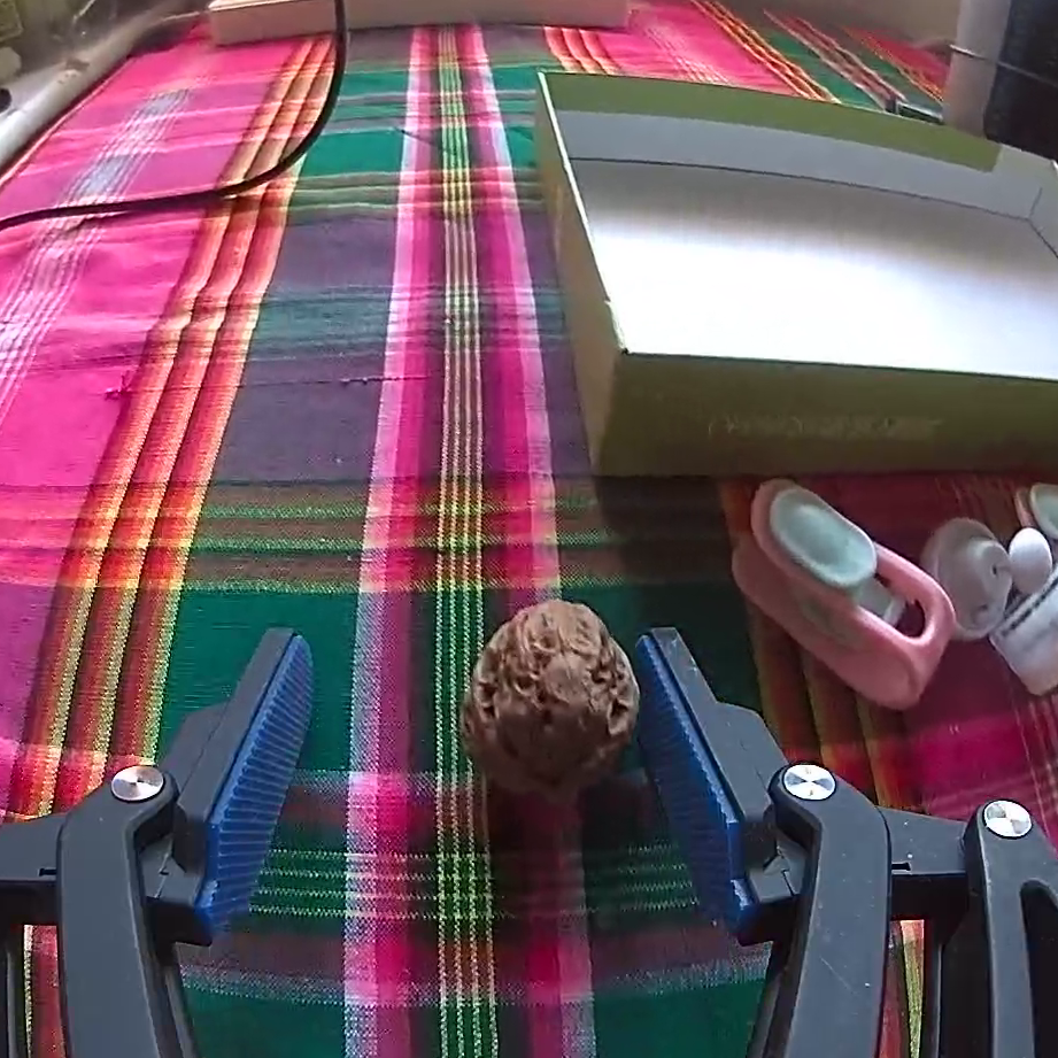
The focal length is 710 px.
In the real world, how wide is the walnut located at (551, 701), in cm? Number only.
2.8

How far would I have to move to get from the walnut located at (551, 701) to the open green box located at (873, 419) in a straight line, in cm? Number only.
9.6

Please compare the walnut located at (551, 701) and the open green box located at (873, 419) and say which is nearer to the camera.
walnut

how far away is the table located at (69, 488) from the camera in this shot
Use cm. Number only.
14.8

